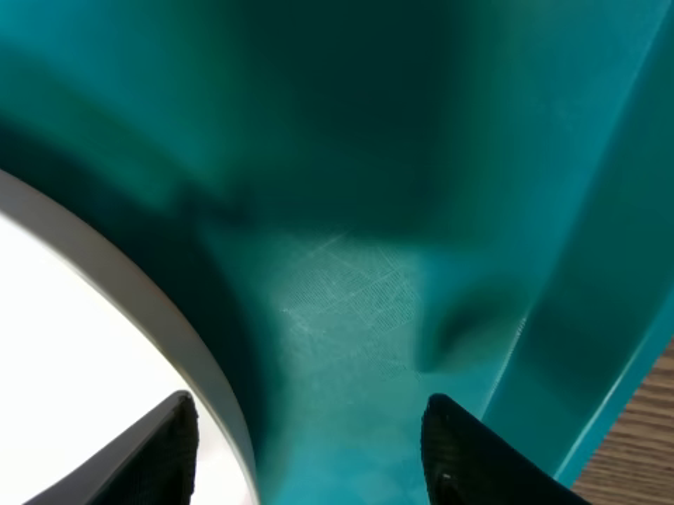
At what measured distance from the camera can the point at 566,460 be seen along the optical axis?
98 millimetres

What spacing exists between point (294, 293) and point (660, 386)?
0.09m

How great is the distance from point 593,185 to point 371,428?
77 mm

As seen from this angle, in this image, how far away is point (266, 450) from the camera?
0.13 metres

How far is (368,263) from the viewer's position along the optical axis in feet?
0.31

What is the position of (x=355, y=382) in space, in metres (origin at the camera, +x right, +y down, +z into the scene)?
(0.004, 0.032, 0.112)

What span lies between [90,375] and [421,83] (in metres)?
0.11

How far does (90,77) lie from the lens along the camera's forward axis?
0.08 meters

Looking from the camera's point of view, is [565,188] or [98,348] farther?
[98,348]

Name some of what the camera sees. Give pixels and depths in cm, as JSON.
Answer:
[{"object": "large teal plastic serving tray", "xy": [368, 281], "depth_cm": 9.7}]

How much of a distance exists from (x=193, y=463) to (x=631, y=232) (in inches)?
3.74

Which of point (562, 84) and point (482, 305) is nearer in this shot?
point (562, 84)

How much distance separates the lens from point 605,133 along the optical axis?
79 millimetres

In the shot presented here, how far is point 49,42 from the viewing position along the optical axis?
3.09 inches

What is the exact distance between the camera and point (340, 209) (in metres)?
0.09

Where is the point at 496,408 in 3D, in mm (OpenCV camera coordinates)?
(38, 37, 111)

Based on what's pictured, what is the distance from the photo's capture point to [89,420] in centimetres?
12.4
